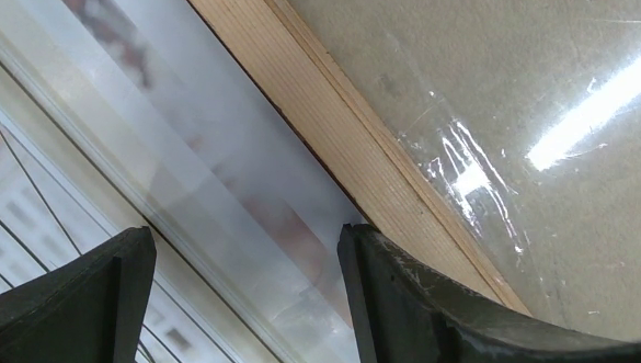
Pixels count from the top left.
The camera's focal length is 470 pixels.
Tell me the distance from the viewpoint to the spot at pixel 125,154. Roughly is fine.
14 cm
distance the spot at pixel 125,154 and the spot at pixel 550,304
Roughly is fine.
15 cm
Can you measure the spot at pixel 289,233 to the spot at pixel 216,72? Roughly is fine.
6 cm
